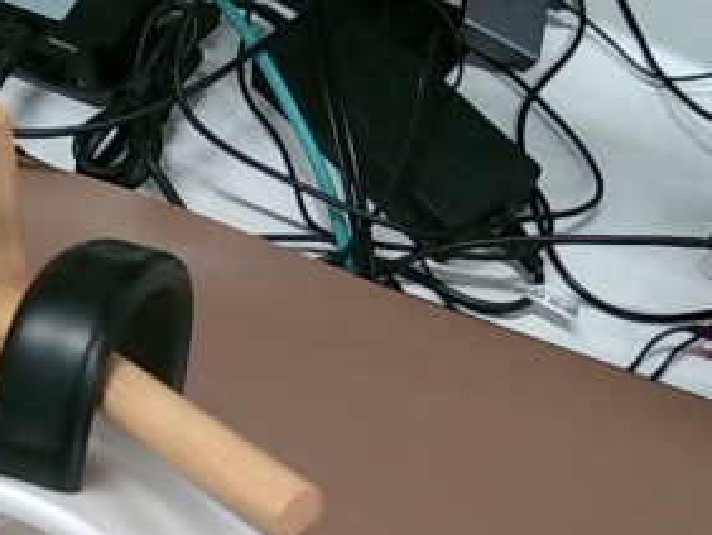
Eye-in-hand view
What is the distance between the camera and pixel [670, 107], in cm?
Approximately 71.2 centimeters
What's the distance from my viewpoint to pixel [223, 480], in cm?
Approximately 13.6 centimeters
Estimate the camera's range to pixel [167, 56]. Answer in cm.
Approximately 61.6 centimeters
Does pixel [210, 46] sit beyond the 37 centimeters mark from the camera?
Yes
